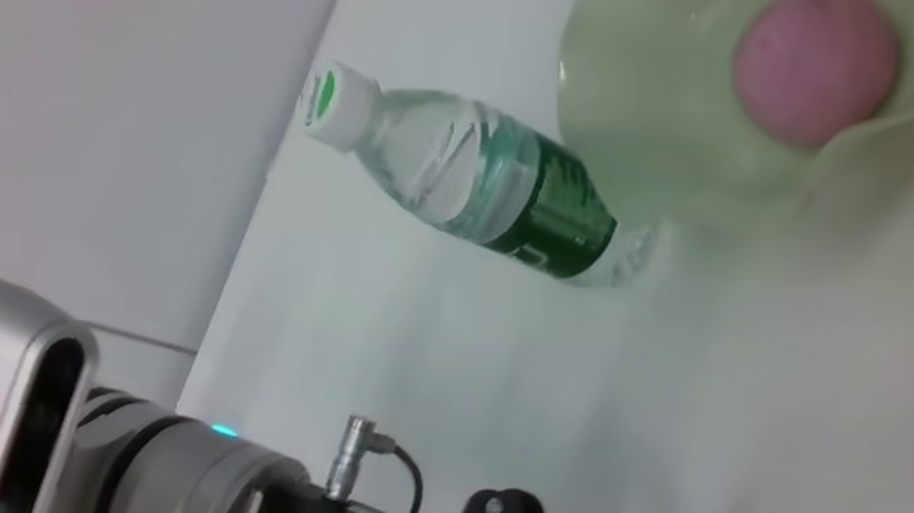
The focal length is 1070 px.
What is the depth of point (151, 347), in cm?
83.5
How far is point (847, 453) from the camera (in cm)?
40.5
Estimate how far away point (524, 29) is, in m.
0.655
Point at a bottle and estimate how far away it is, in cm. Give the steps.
Pixel: (472, 184)
Edges: (449, 232), (501, 114)
Size in the image = sqrt((501 - 449)^2 + (232 - 114)^2) = 129 px
Actual size: about 5.6 cm
Depth = focal length * actual size / size in the image = 1070 * 5.6 / 129 = 46.4 cm
